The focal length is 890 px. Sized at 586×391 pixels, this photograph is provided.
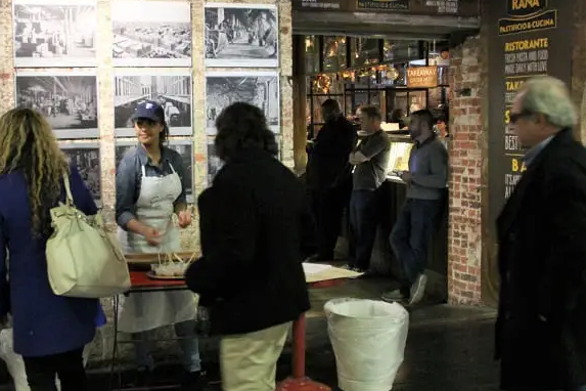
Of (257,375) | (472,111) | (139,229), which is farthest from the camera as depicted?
(472,111)

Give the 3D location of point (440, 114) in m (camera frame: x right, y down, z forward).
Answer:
(1.80, -1.00, 11.04)

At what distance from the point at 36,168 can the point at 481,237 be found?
4.73 metres

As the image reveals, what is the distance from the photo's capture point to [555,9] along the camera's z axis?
6.65m

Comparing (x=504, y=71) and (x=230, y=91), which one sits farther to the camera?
(x=504, y=71)

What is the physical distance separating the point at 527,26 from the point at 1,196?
462cm

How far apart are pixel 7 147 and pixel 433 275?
5.30 m

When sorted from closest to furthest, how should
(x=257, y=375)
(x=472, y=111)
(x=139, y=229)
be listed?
1. (x=257, y=375)
2. (x=139, y=229)
3. (x=472, y=111)

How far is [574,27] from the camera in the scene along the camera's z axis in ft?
21.3

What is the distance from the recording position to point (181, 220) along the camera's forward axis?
5.37 m

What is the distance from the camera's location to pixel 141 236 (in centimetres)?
538

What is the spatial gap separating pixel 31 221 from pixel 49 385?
74cm

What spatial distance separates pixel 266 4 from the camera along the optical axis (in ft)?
20.1

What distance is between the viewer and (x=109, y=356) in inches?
232

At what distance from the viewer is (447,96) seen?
449 inches

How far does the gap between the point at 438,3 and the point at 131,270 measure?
362 centimetres

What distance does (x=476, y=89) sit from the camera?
755 centimetres

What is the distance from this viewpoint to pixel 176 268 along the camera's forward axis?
472 cm

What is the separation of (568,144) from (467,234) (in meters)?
4.30

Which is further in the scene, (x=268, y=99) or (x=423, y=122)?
(x=423, y=122)

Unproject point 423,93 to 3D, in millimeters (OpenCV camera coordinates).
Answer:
(1726, -1345, 11914)

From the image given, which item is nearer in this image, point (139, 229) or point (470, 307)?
point (139, 229)

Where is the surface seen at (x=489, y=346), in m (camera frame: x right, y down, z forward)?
(1.40, 1.08, 6.43)
